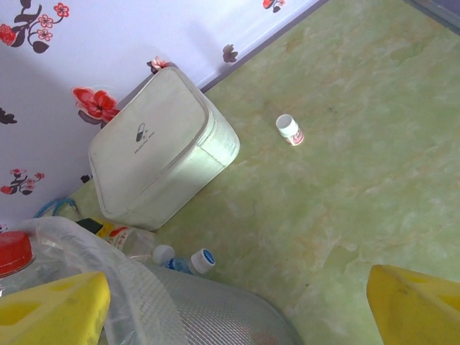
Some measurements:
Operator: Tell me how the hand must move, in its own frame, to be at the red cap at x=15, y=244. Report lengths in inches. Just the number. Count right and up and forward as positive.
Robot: (-5.5, -1.7, 2.8)
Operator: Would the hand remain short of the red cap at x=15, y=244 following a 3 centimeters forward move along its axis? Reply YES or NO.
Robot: YES
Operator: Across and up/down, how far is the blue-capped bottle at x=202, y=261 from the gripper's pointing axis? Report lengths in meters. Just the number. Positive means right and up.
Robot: (-0.044, -0.210)
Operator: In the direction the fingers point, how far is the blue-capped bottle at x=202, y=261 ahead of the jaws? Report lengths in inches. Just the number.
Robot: 9.4
